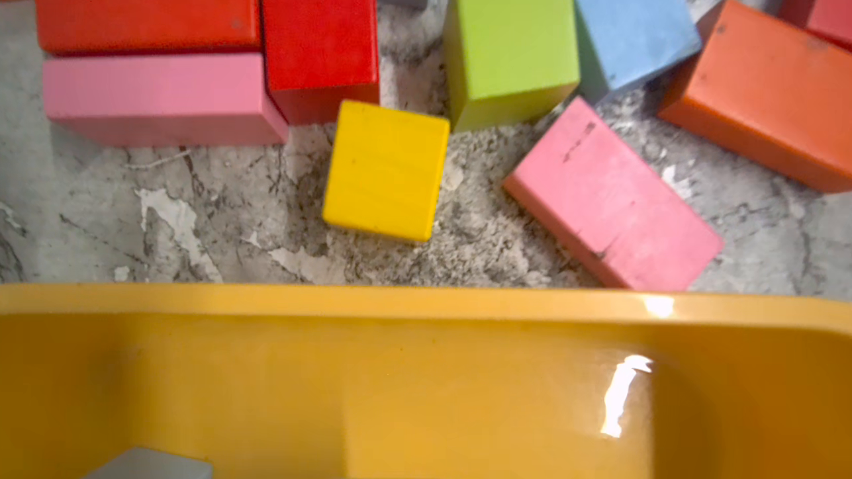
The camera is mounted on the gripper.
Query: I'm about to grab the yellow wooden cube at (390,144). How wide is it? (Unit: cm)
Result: Close to 2.8 centimetres.
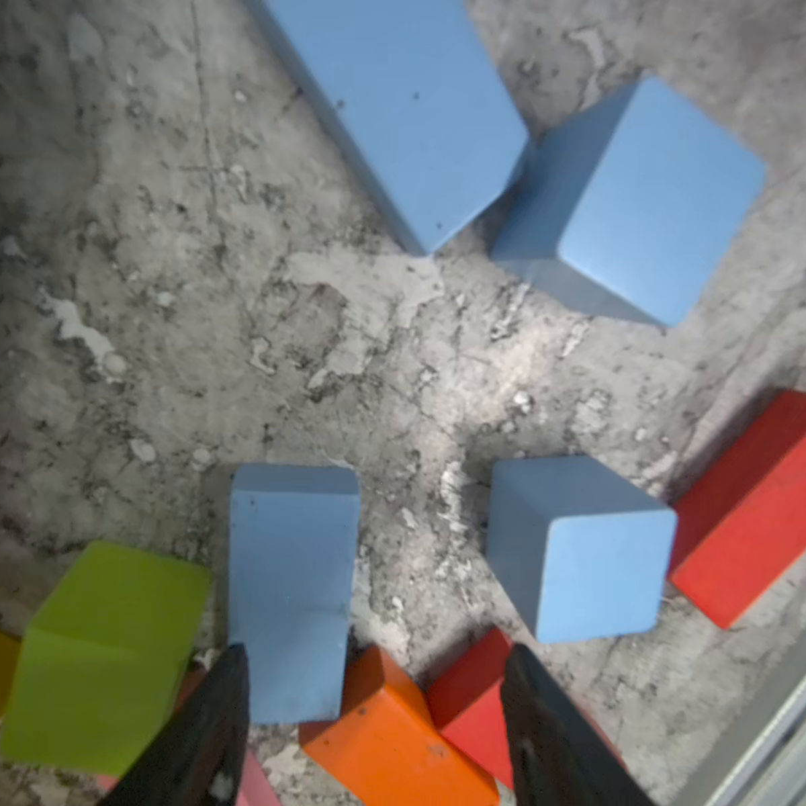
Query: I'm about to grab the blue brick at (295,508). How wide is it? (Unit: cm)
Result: Close to 2.7 centimetres.
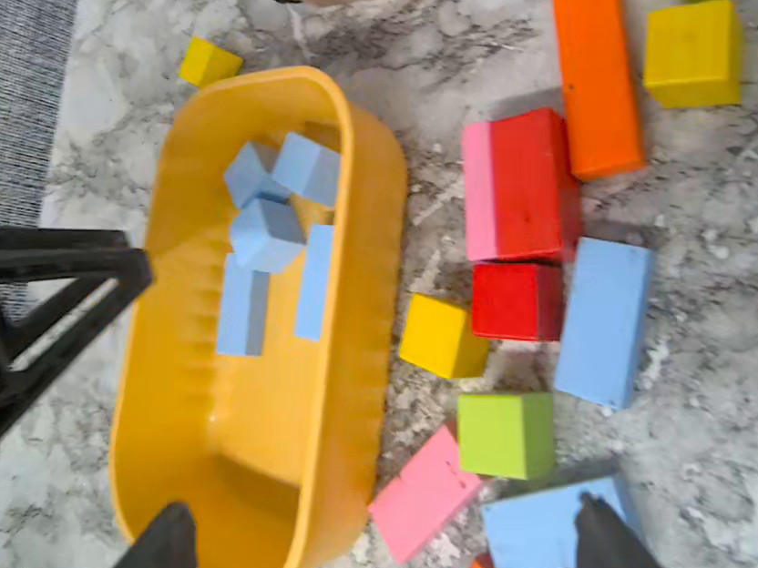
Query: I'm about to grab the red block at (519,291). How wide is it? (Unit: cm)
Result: Close to 3.9 centimetres.
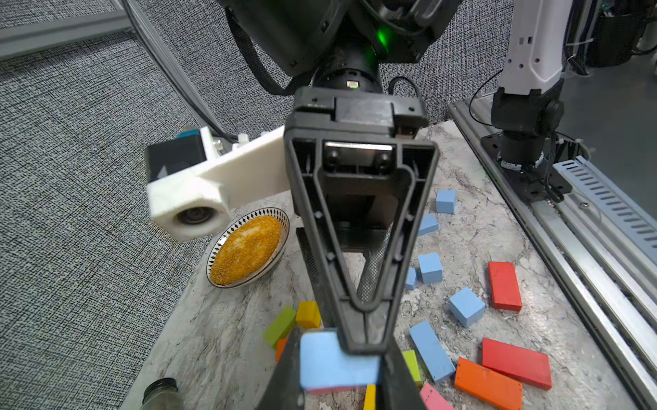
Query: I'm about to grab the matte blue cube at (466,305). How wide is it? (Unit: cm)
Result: Close to 3.6 centimetres.
